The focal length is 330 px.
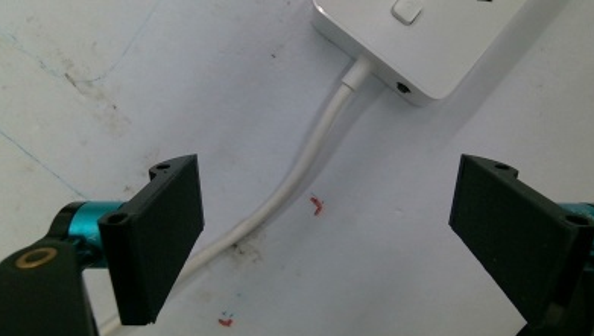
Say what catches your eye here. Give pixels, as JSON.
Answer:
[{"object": "smooth white cord", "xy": [295, 177]}]

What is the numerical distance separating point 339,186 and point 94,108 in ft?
0.524

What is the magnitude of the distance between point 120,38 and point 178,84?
0.150 feet

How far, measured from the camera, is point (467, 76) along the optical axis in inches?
7.43

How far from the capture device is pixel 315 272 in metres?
0.203

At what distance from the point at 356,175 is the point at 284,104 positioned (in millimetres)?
60

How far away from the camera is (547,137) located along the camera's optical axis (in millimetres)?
188

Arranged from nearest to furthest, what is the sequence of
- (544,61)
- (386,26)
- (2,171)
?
(386,26)
(544,61)
(2,171)

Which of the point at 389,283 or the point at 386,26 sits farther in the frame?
the point at 389,283

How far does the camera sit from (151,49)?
0.201 metres

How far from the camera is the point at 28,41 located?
0.675 ft

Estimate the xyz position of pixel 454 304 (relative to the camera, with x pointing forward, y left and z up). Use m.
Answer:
(0.198, -0.096, -0.083)

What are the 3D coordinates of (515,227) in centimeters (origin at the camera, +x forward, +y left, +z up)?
(8.0, -5.4, -1.5)

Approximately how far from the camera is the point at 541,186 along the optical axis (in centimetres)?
19.0

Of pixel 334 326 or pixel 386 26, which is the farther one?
pixel 334 326

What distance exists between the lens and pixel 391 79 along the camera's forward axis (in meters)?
0.178

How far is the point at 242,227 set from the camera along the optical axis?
20.0 centimetres

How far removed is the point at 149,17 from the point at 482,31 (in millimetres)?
186
